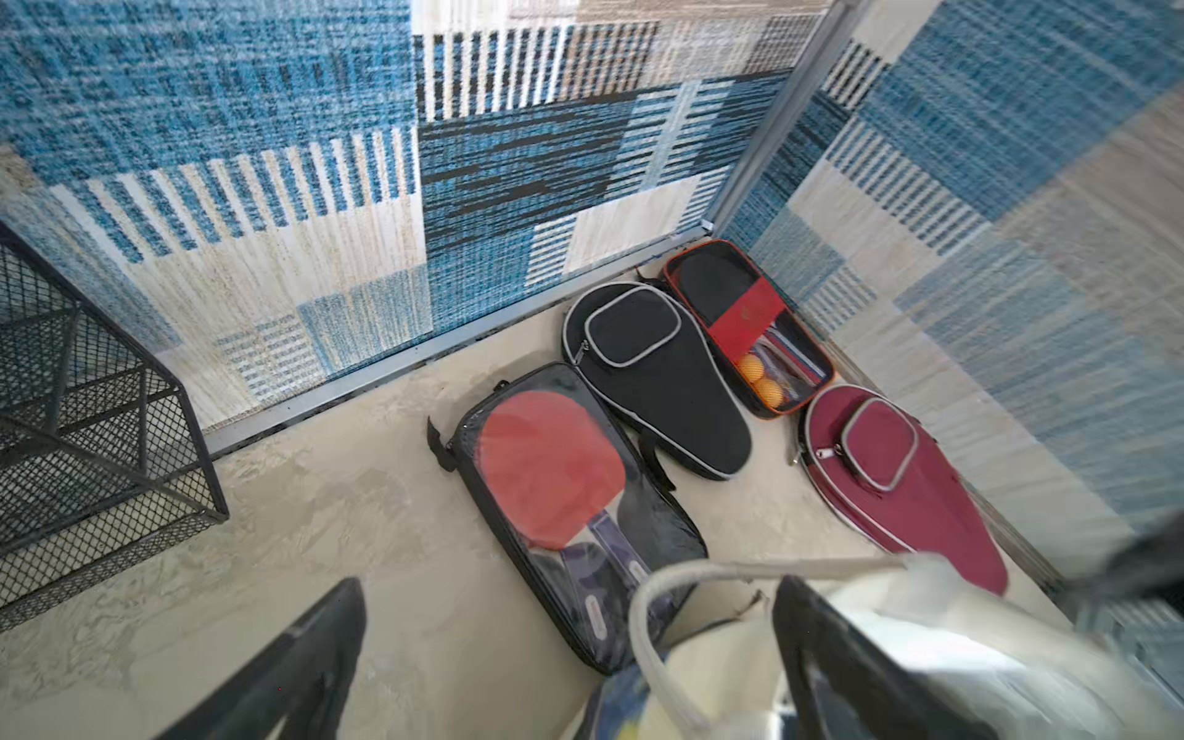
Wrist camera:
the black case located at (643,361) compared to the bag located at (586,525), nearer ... bag
